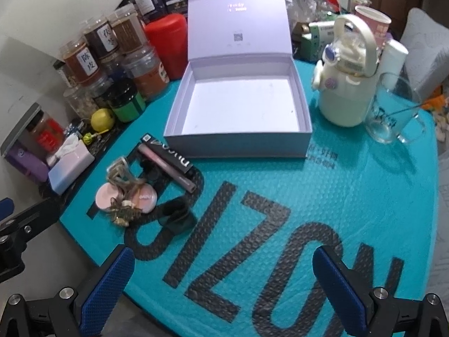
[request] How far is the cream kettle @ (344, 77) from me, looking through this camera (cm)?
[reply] 25.8 cm
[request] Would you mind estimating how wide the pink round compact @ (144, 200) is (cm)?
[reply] 4.0 cm
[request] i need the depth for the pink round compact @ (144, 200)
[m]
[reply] 0.324 m
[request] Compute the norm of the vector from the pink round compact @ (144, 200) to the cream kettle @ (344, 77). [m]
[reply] 0.359 m
